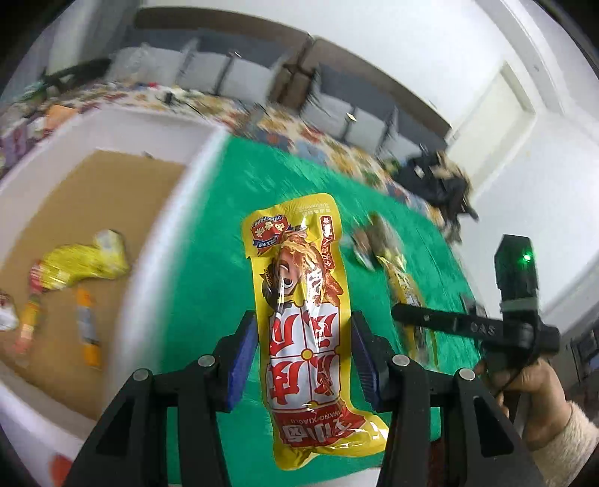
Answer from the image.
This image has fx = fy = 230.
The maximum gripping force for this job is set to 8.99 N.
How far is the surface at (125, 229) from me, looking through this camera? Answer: About 26.3 cm
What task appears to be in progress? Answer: Packaged items appear to be being picked up and sorted between the green surface and the open box.
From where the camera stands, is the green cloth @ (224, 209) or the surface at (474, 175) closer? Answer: The green cloth @ (224, 209)
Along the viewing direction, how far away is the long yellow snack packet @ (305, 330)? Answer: About 10.7 cm
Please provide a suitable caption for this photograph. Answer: A gripper holds a packaged item above a green surface beside an open container, while another gripping device is visible at the right.
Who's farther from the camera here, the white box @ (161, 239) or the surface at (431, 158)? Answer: The surface at (431, 158)
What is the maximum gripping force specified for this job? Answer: The maximum gripping force is specified as 8.99 N.
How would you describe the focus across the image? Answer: Sharp in the centre, with blurring towards the left.
